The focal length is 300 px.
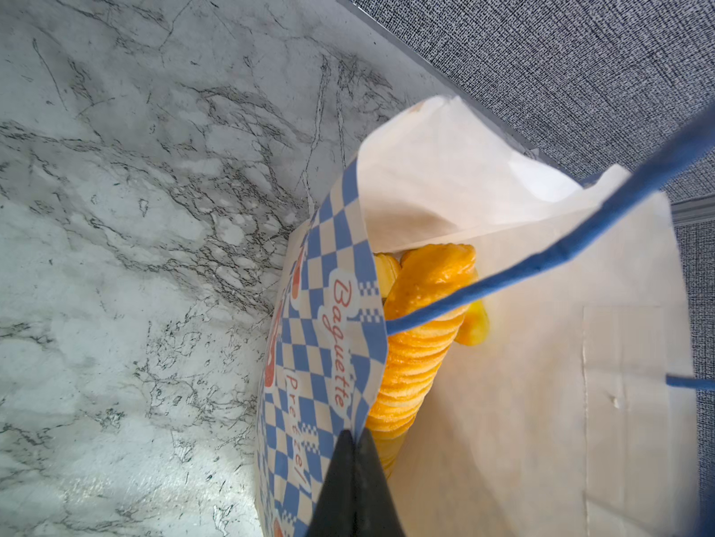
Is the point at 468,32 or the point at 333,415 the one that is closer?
the point at 333,415

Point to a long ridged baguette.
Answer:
(411, 354)

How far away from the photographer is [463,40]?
0.45 m

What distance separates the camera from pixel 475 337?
0.820 ft

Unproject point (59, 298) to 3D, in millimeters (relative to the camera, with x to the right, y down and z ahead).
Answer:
(-254, 24, 246)

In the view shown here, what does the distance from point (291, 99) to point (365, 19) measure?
0.17 m

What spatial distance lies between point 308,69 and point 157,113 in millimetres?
182

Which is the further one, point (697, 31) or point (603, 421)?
point (697, 31)

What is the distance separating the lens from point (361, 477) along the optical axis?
0.07 m

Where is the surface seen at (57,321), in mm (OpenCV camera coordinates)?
(-254, 42, 245)

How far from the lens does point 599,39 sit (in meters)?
0.41

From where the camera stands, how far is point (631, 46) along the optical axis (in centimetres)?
41.3

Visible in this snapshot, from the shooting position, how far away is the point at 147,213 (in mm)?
280

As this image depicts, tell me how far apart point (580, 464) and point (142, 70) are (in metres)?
0.46

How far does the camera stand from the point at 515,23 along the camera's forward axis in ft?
1.37

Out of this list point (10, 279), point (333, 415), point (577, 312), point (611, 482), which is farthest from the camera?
point (10, 279)

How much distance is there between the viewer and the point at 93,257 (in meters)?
0.26

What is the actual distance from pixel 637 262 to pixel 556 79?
1.413 ft
